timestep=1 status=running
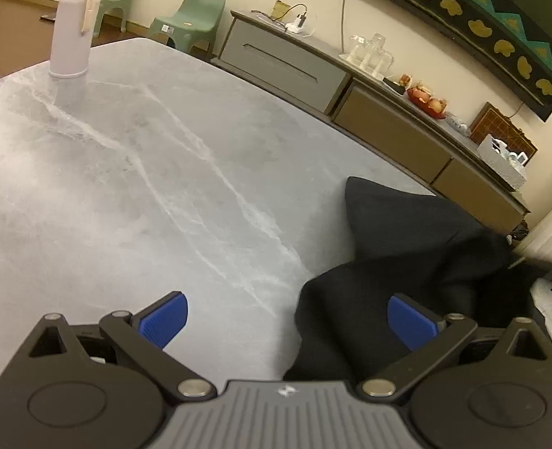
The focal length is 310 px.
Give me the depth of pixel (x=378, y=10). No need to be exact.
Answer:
123 cm or so.
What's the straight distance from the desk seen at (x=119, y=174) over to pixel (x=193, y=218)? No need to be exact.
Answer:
Around 8 cm.
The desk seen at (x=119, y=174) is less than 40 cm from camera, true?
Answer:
yes
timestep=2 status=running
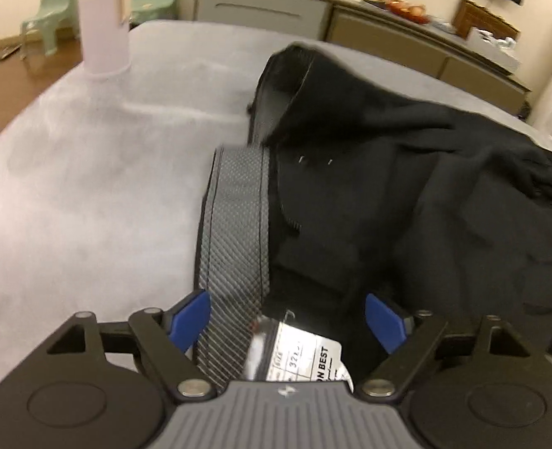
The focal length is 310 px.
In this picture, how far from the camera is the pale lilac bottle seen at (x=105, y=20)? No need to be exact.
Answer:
Estimated at 26 cm.
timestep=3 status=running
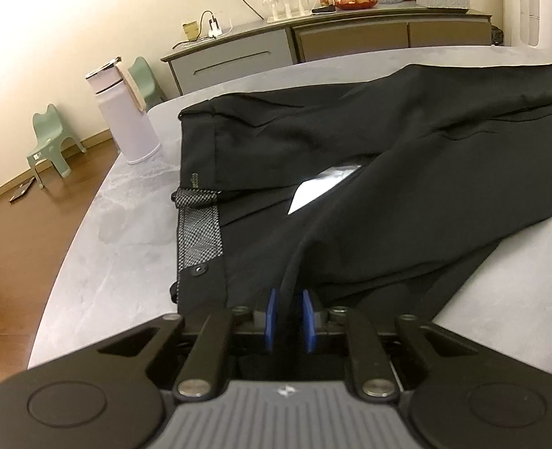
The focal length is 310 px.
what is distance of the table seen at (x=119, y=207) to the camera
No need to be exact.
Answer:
Depth: 36 cm.
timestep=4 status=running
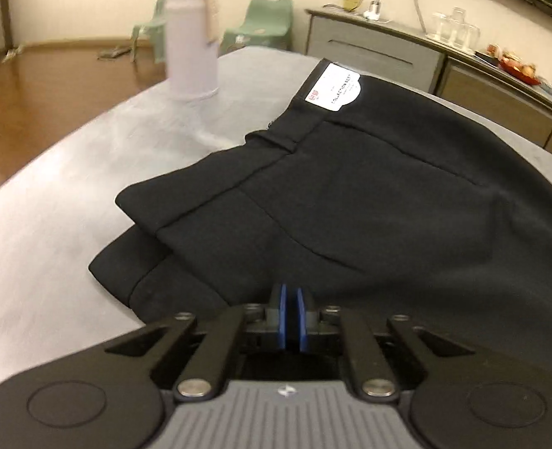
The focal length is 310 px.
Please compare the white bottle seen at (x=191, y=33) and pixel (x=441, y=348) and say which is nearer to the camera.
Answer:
That would be pixel (x=441, y=348).
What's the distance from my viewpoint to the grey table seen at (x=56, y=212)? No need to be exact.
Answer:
Maybe 18 cm.
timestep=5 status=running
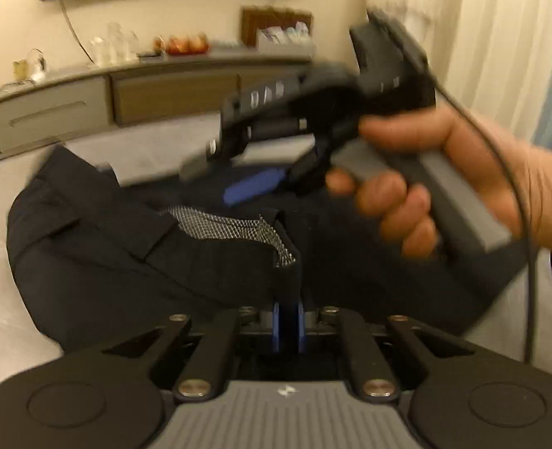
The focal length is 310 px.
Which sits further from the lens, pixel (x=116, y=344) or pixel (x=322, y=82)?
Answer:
I think pixel (x=322, y=82).
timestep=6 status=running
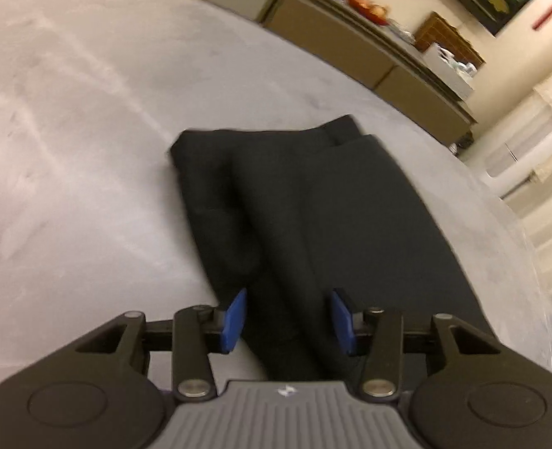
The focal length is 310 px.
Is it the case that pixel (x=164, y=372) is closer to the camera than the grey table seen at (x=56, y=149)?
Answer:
yes
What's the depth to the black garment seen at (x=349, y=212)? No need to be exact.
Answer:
Its depth is about 21 cm.
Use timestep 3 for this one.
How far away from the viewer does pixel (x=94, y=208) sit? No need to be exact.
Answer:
38 cm from the camera.
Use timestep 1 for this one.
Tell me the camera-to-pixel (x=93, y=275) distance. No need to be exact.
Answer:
Around 18 cm.
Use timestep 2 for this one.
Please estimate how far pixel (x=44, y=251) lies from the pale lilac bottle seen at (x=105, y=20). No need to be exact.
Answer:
About 27 cm.
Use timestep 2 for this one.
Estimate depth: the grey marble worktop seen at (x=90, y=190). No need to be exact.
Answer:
The grey marble worktop seen at (x=90, y=190) sits about 21 cm away.
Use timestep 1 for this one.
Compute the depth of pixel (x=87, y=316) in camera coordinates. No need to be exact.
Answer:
I'd say 16 cm.
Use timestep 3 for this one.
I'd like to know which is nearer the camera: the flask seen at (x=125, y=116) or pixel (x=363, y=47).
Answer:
Closer: the flask seen at (x=125, y=116)
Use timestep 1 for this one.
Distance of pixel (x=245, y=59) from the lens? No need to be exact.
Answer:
130 cm.
